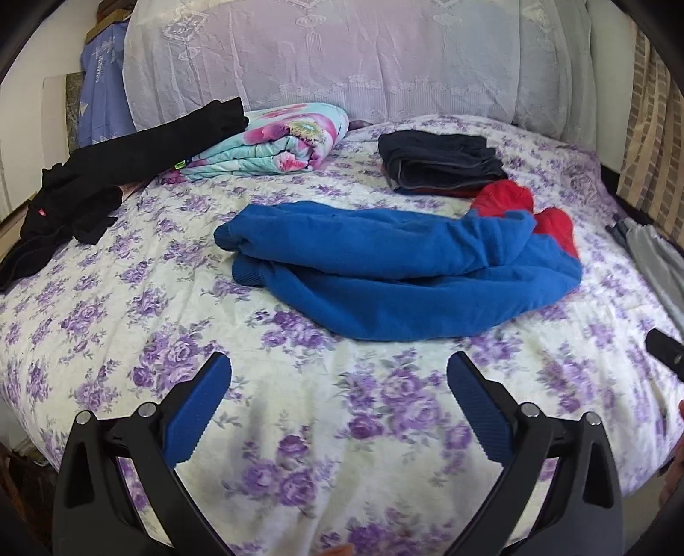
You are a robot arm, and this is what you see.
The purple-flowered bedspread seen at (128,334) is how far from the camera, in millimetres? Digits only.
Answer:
170
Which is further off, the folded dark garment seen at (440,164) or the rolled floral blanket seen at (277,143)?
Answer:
rolled floral blanket
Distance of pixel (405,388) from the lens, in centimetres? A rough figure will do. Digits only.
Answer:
16
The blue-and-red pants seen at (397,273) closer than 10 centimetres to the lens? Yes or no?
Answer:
no
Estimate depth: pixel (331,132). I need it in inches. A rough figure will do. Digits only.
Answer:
21
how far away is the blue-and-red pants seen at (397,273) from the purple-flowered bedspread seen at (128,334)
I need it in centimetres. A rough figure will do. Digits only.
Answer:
23
